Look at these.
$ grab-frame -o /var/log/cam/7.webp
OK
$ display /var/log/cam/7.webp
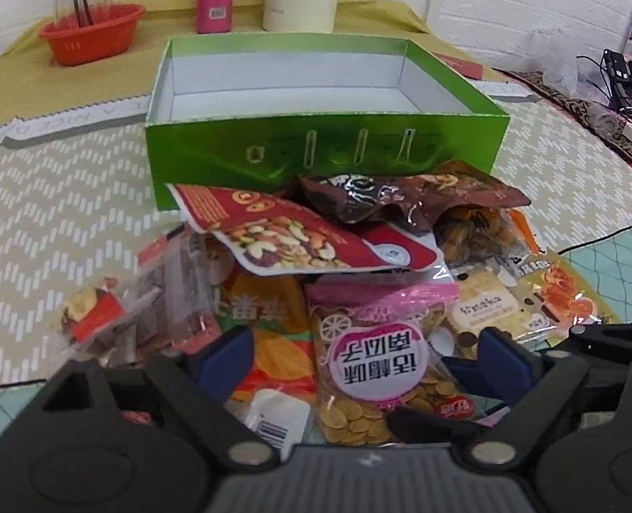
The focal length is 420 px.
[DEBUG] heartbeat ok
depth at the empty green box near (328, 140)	28 centimeters
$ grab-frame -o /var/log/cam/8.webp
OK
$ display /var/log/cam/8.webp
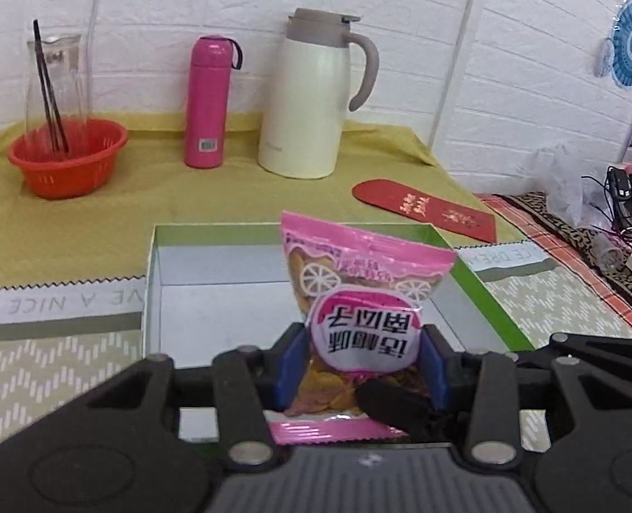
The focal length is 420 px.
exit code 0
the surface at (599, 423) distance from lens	6 centimeters
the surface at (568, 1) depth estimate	71 centimeters
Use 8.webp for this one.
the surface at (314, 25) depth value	53 centimeters
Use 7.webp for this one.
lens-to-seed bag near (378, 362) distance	18 centimeters
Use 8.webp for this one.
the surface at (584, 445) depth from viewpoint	5 centimeters
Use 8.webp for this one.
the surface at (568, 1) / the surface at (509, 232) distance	65 centimeters
